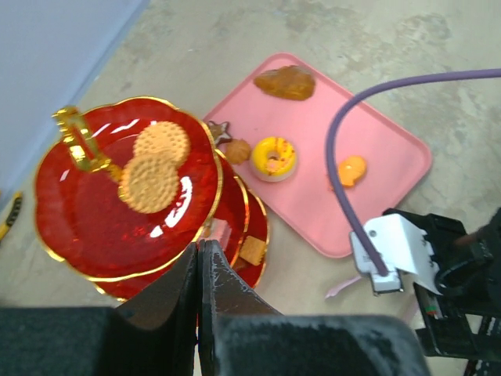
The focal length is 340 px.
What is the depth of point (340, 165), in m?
0.489
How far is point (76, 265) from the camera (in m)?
0.252
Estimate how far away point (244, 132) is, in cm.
54.1
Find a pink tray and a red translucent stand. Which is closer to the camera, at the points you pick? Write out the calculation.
Pink tray: pixel (394, 149), depth ≈ 49.1 cm
Red translucent stand: pixel (77, 215), depth ≈ 27.8 cm
Comparison: 27.8 < 49.1
Closer to the camera: red translucent stand
